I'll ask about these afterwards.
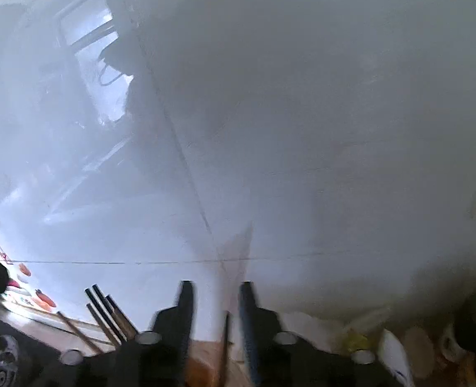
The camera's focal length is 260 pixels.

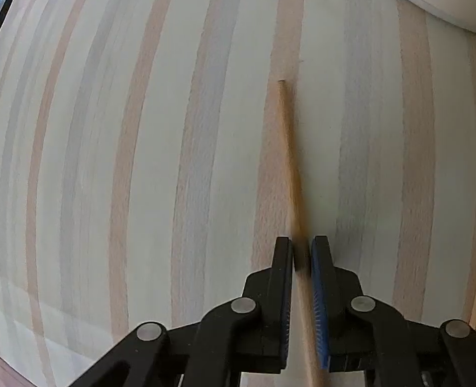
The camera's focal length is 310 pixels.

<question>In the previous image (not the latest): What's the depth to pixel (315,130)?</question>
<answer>Around 17.1 cm.</answer>
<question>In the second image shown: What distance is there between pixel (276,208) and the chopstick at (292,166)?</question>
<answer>Looks like 2.3 cm.</answer>
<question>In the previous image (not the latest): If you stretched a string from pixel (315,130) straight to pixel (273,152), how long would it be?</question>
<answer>Roughly 3.5 cm.</answer>
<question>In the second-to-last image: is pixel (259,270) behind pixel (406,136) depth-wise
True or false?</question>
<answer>True</answer>
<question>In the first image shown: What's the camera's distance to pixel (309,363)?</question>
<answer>It's roughly 5.9 cm from the lens.</answer>
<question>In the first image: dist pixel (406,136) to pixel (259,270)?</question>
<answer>~18.5 cm</answer>
